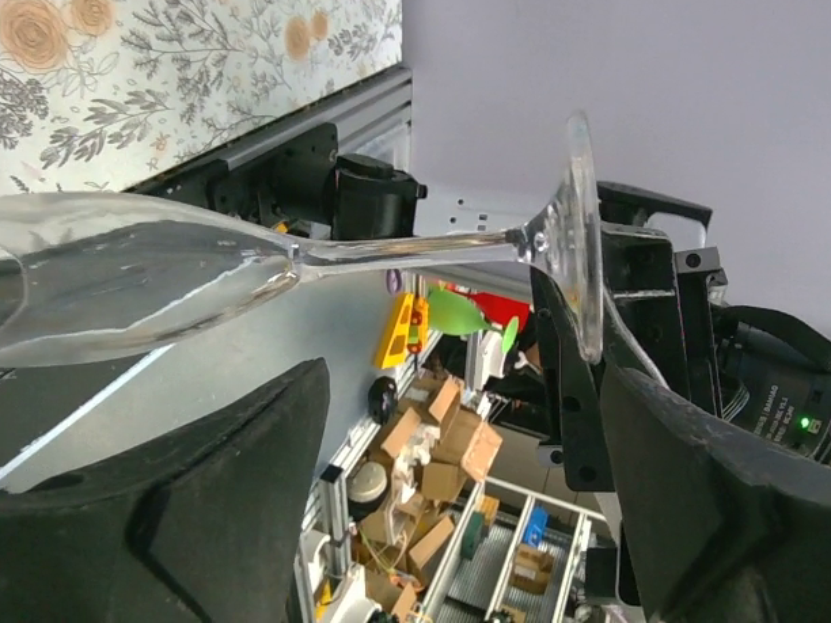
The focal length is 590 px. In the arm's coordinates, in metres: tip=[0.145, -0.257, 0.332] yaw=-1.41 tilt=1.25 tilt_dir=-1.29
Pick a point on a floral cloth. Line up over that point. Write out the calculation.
Floral cloth: at (83, 73)
Going straight down, the gripper lands at: (219, 310)
Error right in the picture: about 0.176 m (as if seen from straight overhead; perspective puts the point's pixel left of the landing spot)
Error up in the picture: about -0.029 m (as if seen from straight overhead; perspective puts the point's pixel above the landing spot)
Picture right, in the arm's axes = (cos(yaw), sin(yaw)) = (cos(-1.41), sin(-1.41)) = (0.160, -0.987)
Picture up, in the arm's axes = (-sin(yaw), cos(yaw)) = (0.987, 0.160)
Move = error right * picture right + error up * picture up = 0.176 * (0.160, -0.987) + (-0.029) * (0.987, 0.160) = (0.000, -0.178) m
Target = tip + move = (0.145, -0.257) + (0.000, -0.178) = (0.145, -0.435) m
Length of the move = sqrt(0.000^2 + (-0.178)^2) = 0.178 m
Lined up already (within 0.02 m)? 0.178 >= 0.02, so no
